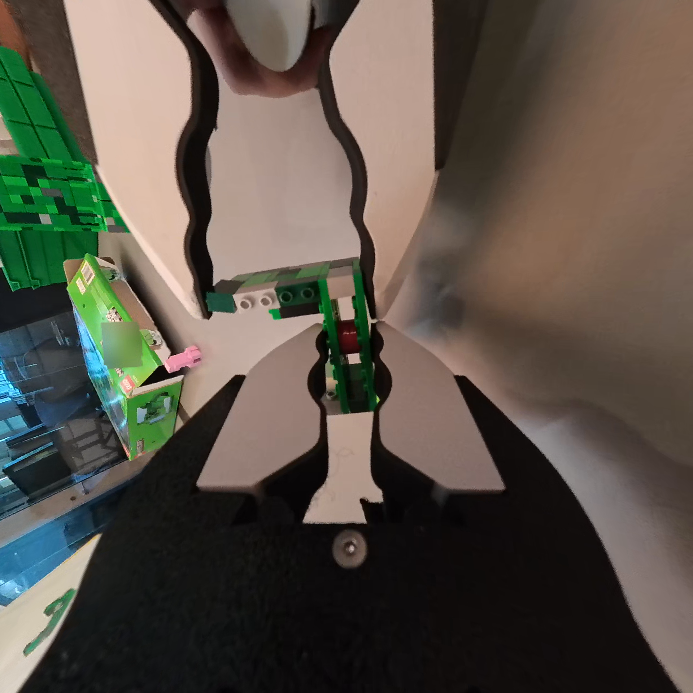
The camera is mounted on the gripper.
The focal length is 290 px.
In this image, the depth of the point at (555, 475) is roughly 7 cm.
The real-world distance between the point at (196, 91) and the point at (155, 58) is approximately 1 cm.
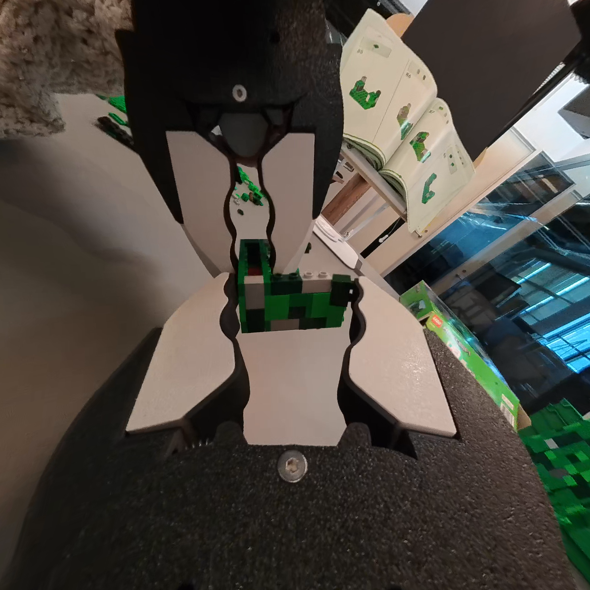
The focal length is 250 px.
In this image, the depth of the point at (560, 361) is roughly 343 cm.
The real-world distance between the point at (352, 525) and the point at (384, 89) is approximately 58 cm.
